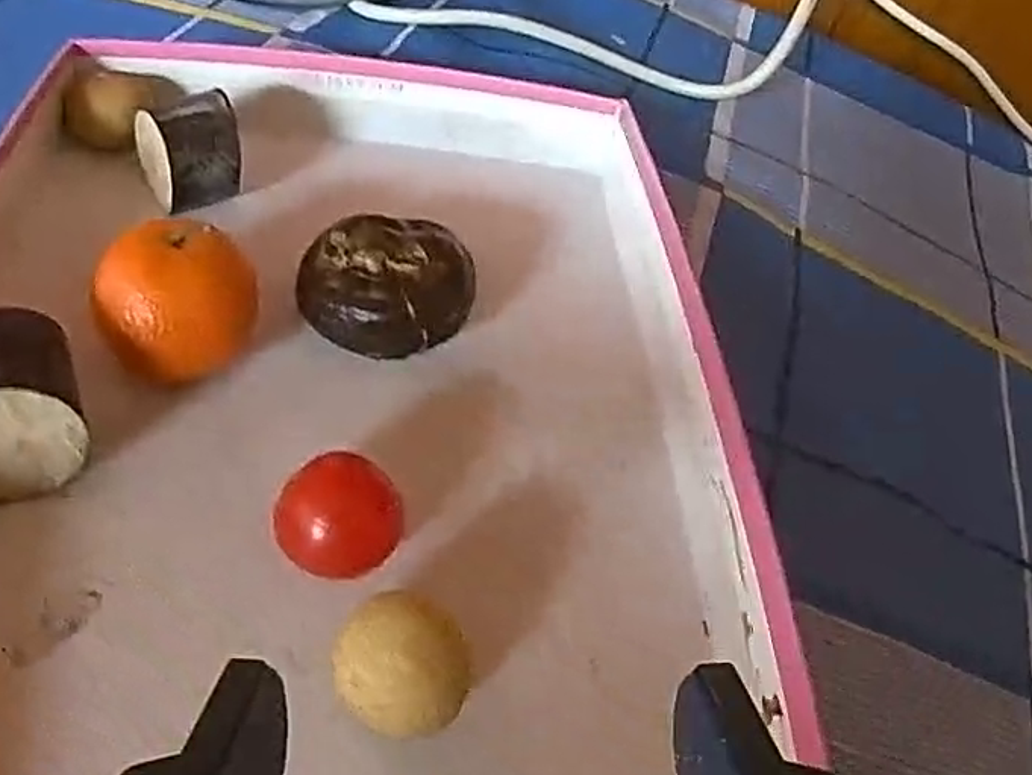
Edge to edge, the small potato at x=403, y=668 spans 1.0 in.
